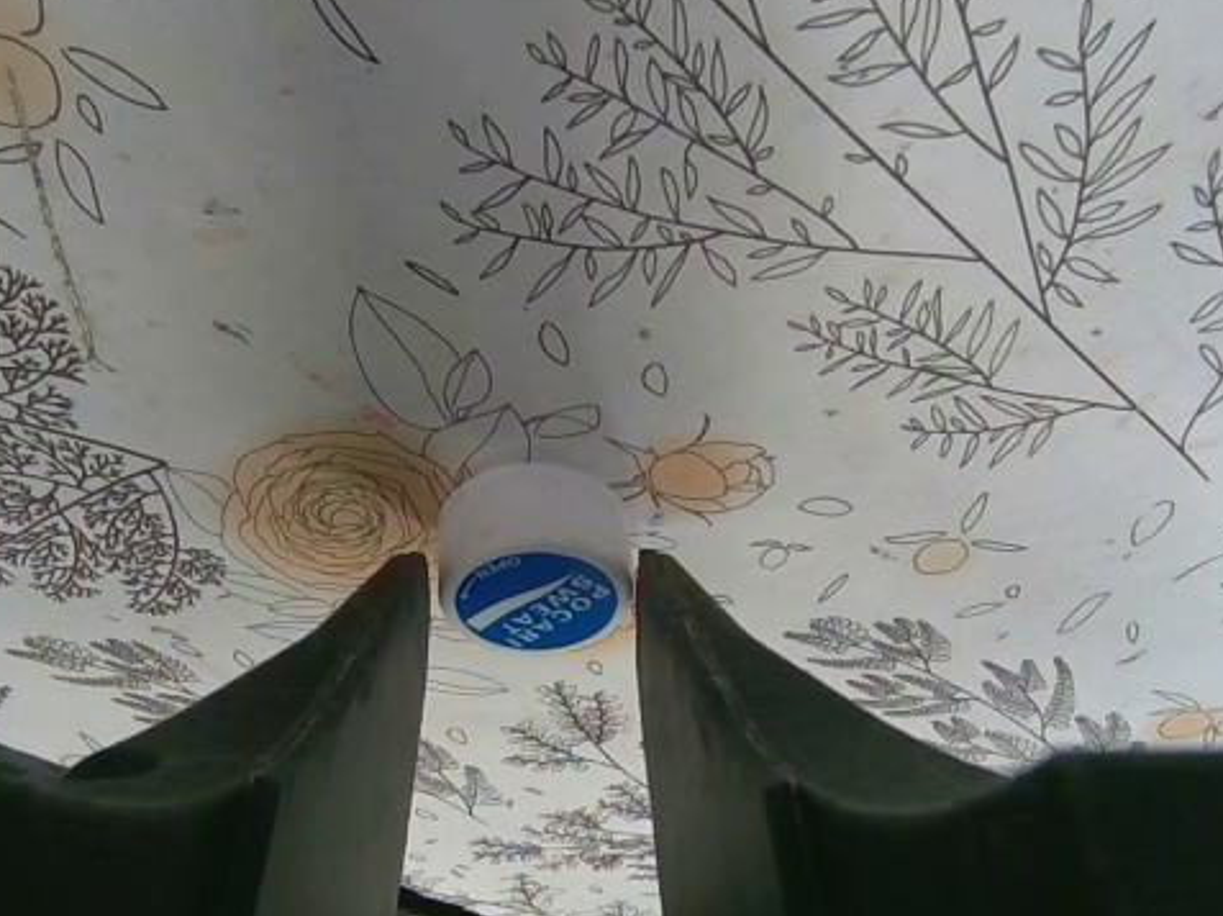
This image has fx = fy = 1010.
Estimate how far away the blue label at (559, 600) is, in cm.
15.1
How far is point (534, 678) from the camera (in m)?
0.193
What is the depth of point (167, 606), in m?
0.175
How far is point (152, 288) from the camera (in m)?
0.128
